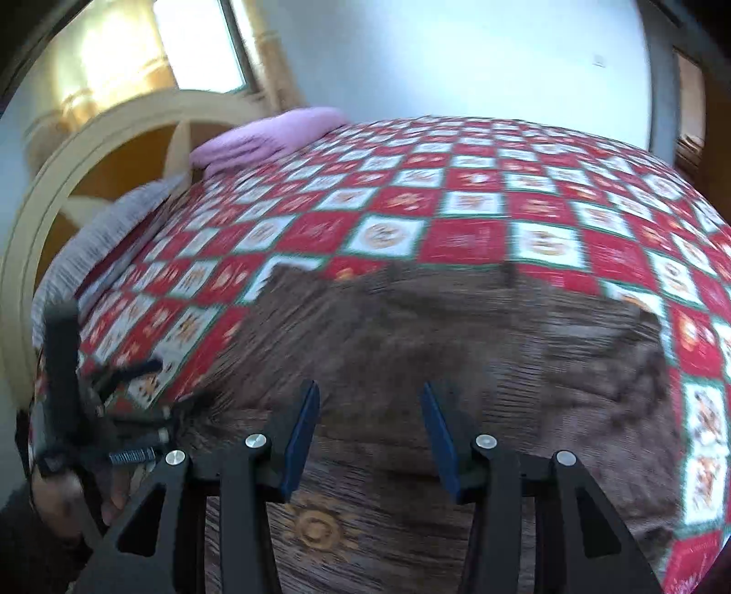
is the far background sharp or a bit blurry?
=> a bit blurry
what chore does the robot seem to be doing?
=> folding clothes
Determine the distance from the sweater seen at (456,337) to the yellow sun motif seen at (314,530).
=> ~174 mm.
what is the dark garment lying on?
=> a bed with a checkered cover
Looking at this photo, what's the depth of the surface at (264,143)?
=> ~783 mm.
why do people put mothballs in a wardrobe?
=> to keep moths off clothes
